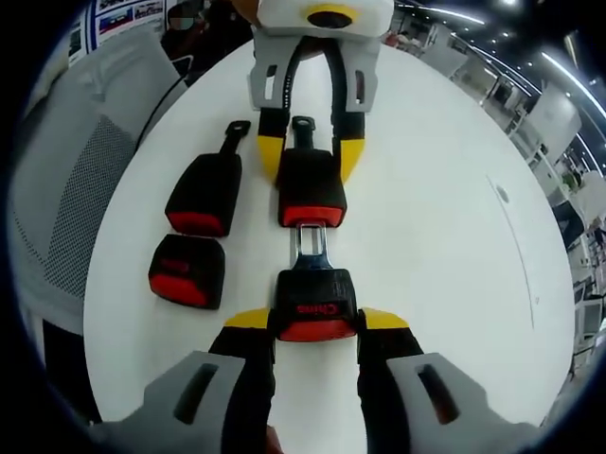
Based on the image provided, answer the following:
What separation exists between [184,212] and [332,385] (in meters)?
0.162

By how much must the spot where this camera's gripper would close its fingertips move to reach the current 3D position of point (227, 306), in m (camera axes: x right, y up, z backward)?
(-0.062, 0.004, -0.003)

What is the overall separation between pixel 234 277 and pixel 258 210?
0.062 meters

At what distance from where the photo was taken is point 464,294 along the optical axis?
0.161m

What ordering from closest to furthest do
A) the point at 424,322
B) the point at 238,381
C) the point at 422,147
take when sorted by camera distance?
the point at 238,381, the point at 424,322, the point at 422,147

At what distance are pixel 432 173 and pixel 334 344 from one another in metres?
0.258

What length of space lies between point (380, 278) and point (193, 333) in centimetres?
15.4

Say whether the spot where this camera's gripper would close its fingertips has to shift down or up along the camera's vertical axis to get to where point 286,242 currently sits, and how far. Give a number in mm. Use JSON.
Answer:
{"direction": "up", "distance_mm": 49}

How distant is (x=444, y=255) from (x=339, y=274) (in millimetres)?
136

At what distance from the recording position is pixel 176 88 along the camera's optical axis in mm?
252

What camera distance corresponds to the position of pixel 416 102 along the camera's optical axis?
1.143ft

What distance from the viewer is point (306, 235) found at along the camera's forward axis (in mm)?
157

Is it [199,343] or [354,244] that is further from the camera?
[354,244]

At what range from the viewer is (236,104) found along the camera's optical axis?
25.6 cm

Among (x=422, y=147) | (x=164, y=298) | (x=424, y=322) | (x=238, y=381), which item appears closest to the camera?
(x=238, y=381)

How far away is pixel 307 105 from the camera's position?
27.0cm

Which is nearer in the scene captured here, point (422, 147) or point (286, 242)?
point (286, 242)

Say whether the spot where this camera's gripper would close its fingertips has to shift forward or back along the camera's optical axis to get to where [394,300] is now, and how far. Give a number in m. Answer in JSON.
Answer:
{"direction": "forward", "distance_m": 0.024}

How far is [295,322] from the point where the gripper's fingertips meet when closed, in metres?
0.022

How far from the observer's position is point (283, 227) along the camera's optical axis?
167mm

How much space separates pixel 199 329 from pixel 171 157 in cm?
19.2

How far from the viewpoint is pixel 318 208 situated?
14.5 centimetres

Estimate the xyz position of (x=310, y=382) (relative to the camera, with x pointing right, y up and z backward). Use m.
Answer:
(0.001, -0.110, -0.110)

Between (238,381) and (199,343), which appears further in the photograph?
(199,343)

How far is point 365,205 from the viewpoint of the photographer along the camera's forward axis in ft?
0.635

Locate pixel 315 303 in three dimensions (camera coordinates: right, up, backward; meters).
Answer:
(0.004, -0.047, -0.116)

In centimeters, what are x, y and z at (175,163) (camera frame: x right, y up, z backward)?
(-15.2, 7.2, -18.5)
